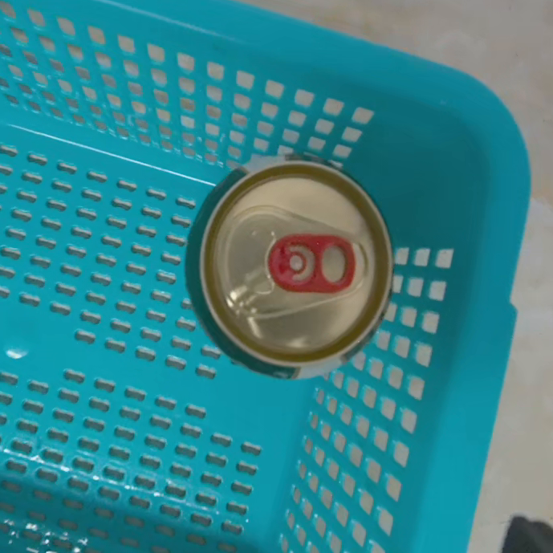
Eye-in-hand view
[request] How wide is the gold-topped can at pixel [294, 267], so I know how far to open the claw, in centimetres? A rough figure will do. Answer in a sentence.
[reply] The gold-topped can at pixel [294, 267] has a width of 6 centimetres.
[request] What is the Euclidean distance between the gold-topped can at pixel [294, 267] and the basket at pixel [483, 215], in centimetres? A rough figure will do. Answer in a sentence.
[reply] The direct distance between the gold-topped can at pixel [294, 267] and the basket at pixel [483, 215] works out to 7 centimetres.
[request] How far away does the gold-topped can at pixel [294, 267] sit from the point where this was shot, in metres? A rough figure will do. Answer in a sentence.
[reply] Relative to the camera, the gold-topped can at pixel [294, 267] sits at a depth of 0.15 metres.
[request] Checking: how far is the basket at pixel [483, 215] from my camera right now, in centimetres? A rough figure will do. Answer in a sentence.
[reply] The basket at pixel [483, 215] sits 17 centimetres from the camera.
